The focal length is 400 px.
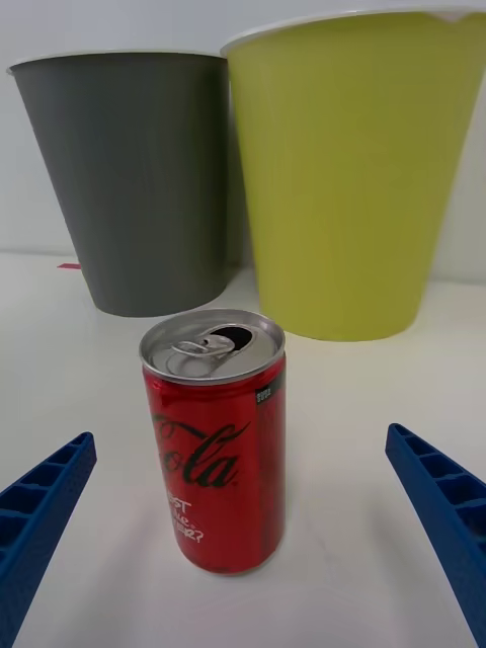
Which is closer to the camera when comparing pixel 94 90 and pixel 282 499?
pixel 282 499

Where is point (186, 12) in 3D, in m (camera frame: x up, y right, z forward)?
(0.355, -0.059, 0.443)

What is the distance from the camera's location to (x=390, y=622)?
150 mm

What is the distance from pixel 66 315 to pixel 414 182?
0.353m

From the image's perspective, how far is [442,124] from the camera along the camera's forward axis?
0.855 ft

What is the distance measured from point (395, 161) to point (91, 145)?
0.235 metres

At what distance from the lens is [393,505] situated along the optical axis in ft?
0.643

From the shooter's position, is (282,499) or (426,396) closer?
(282,499)

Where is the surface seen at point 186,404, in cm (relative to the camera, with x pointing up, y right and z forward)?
(-2.4, -1.6, 12.4)

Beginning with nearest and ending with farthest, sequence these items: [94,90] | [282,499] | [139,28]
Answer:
[282,499], [94,90], [139,28]

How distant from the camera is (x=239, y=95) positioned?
29.3 cm

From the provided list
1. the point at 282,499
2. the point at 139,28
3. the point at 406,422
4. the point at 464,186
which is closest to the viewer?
the point at 282,499

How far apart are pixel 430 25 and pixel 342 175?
91mm

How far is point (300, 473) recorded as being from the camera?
0.217 meters

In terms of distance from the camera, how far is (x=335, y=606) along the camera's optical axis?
0.510 ft

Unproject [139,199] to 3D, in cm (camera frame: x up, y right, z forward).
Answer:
(11.1, -8.7, 34.8)

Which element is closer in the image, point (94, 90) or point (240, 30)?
point (94, 90)

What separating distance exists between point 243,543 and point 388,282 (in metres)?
0.235

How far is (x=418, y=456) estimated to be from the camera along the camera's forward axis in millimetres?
119

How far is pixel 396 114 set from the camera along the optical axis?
0.812ft

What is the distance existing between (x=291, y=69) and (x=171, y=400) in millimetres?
228

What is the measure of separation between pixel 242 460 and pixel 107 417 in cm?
16.1

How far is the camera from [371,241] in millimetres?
298
